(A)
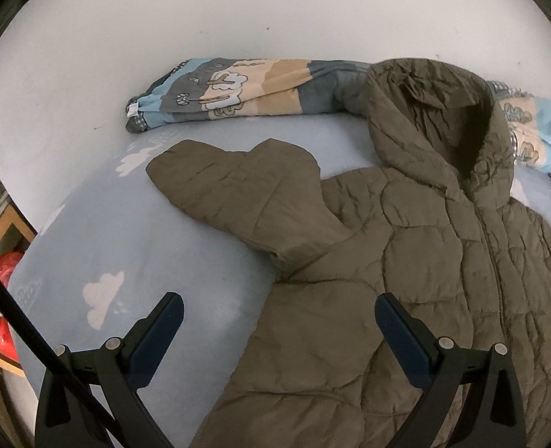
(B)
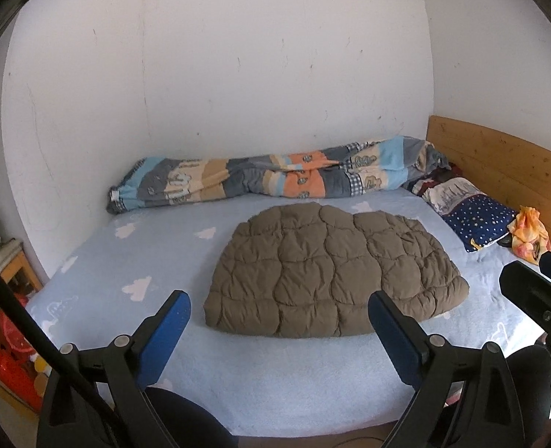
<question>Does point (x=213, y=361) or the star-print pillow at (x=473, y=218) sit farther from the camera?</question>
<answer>Looks like the star-print pillow at (x=473, y=218).</answer>
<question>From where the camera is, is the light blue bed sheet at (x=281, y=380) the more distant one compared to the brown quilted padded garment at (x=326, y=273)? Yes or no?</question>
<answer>No.</answer>
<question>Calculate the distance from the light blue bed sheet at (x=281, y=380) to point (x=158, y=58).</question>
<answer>Around 173 centimeters, point to point.</answer>
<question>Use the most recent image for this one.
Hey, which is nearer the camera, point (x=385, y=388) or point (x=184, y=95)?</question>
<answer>Point (x=385, y=388).</answer>
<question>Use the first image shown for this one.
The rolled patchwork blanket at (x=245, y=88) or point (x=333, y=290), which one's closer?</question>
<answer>Point (x=333, y=290), it seems.</answer>
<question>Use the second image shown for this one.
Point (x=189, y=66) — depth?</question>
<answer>Roughly 111 centimeters.</answer>
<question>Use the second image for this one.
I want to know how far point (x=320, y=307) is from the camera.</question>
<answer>The camera is 36 centimeters from point (x=320, y=307).</answer>
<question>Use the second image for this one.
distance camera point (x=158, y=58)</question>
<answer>The depth is 105 centimeters.</answer>
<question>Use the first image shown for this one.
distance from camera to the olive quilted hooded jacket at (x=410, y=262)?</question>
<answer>Its depth is about 20 centimeters.</answer>
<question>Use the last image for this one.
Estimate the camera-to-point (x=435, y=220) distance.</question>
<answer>Maybe 75 centimeters.</answer>
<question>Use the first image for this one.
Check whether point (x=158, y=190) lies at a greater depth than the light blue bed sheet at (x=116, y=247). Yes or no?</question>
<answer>Yes.</answer>
